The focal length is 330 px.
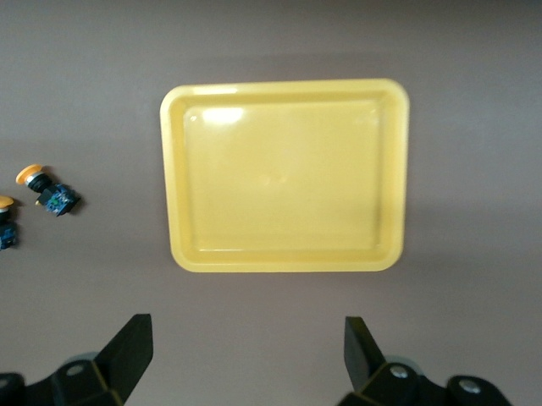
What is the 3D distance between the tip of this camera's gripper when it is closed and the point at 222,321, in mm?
392

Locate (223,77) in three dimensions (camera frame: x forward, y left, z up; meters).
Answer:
(0.461, 0.069, 0.180)

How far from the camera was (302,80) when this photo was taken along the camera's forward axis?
45.6 cm

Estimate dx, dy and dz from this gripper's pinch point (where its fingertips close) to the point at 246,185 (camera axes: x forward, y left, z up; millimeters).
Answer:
(322, 29, 87)

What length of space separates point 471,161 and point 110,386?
503 mm

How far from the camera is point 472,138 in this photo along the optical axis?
45.8cm

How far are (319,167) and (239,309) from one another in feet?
0.84

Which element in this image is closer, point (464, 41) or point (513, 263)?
point (464, 41)

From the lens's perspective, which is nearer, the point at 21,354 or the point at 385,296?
the point at 385,296

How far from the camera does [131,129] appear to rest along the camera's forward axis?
48.1 centimetres

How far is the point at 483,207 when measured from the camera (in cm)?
47.3

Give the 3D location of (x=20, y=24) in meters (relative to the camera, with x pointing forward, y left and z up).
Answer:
(0.463, 0.359, 0.255)

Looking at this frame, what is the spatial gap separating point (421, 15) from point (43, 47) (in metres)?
0.53

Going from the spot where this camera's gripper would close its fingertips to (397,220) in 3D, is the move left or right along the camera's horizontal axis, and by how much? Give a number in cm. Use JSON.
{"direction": "right", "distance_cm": 18.6}

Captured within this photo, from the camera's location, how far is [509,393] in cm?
52.1

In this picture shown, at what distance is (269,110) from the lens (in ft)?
1.53

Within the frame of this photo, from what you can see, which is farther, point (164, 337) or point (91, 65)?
point (164, 337)

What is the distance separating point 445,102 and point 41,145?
596 mm

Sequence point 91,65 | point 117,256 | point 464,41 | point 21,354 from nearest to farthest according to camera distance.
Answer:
point 464,41 < point 91,65 < point 117,256 < point 21,354

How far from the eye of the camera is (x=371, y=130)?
46.3 centimetres

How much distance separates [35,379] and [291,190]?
0.55 metres

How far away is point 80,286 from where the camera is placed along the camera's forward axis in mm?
530

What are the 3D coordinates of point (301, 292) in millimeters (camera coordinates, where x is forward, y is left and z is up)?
(511, -45, -137)

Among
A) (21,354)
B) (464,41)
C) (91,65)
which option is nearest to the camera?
(464,41)

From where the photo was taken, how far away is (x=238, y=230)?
49.8 cm

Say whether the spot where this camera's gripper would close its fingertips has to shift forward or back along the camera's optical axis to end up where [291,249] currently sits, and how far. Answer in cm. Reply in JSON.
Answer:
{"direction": "forward", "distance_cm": 33.6}

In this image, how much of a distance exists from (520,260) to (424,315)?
0.531 feet
